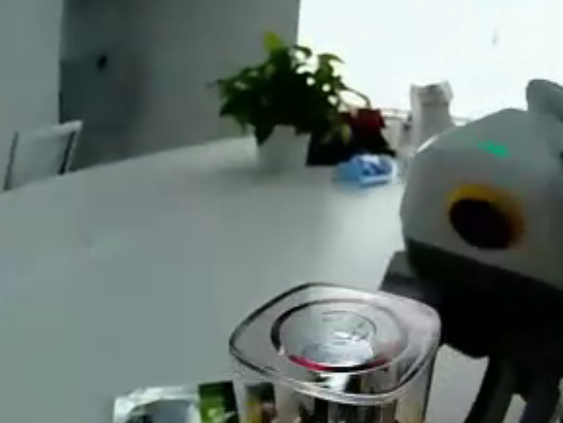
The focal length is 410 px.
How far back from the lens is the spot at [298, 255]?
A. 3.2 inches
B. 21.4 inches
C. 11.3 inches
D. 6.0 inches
B. 21.4 inches
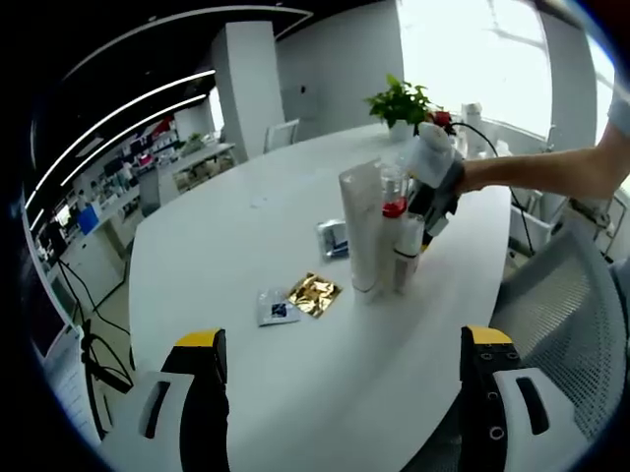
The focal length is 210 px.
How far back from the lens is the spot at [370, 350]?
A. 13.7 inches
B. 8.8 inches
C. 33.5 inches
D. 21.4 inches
B. 8.8 inches
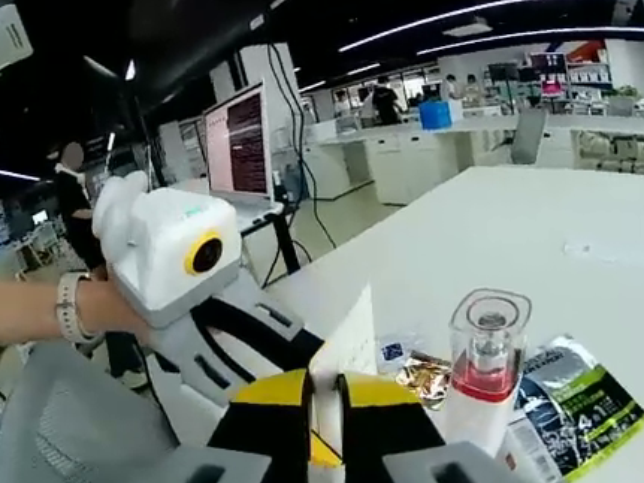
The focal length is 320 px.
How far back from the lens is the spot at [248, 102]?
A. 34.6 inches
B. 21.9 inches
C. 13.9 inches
B. 21.9 inches
